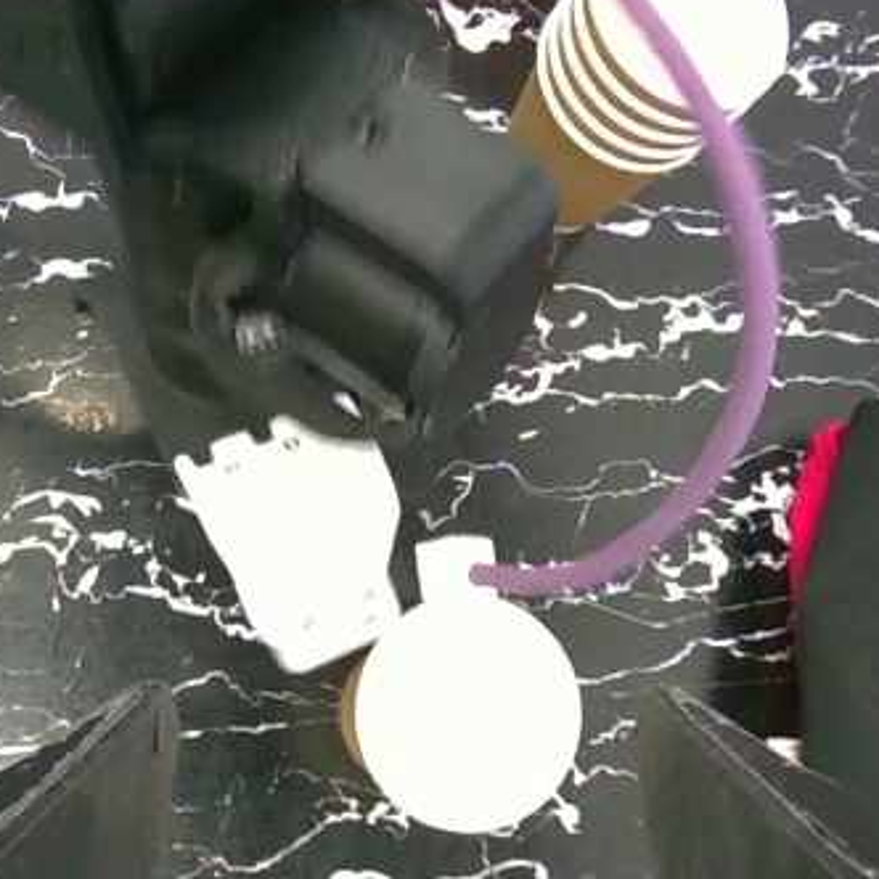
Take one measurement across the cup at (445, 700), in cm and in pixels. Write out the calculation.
Physical size ≈ 8.8 cm
Opposite edges: (357, 760), (546, 633)
Size in pixels = √((546 - 357)² + (760 - 633)²) = 228 px
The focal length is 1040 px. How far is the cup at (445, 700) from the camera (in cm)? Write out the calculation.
Depth = focal length · physical size / size in pixels = 1040 · 8.8 / 228 = 40.1 cm
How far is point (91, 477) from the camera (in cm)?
45.4
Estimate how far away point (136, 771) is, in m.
0.127
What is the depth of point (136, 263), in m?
0.266
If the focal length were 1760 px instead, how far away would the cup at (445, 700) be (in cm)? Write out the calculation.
Depth = focal length · physical size / size in pixels = 1760 · 8.8 / 228 = 67.9 cm
